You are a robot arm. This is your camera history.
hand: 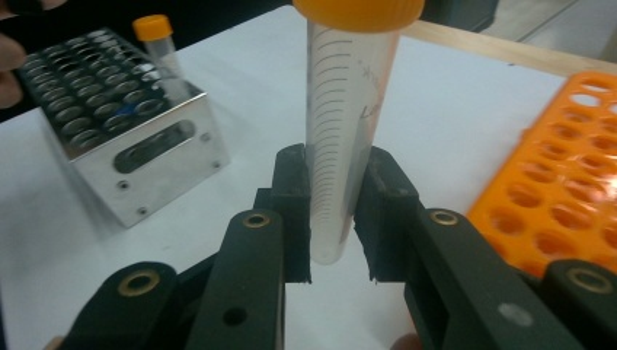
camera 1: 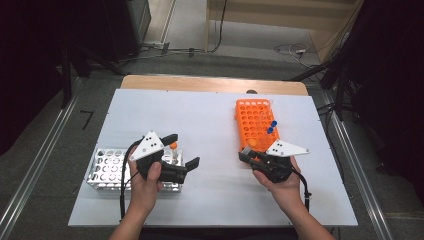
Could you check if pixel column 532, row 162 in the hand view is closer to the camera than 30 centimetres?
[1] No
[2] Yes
2
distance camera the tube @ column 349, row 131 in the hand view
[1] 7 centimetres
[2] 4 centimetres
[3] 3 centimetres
1
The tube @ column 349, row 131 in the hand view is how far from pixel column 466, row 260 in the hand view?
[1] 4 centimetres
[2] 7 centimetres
1
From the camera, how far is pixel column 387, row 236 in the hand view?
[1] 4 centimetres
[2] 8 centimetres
2
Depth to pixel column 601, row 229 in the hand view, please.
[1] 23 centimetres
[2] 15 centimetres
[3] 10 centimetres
2
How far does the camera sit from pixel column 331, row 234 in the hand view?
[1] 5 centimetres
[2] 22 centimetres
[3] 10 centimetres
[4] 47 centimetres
3
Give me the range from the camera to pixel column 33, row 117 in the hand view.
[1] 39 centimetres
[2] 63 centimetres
1
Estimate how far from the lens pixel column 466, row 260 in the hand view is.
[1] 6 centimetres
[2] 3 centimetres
1
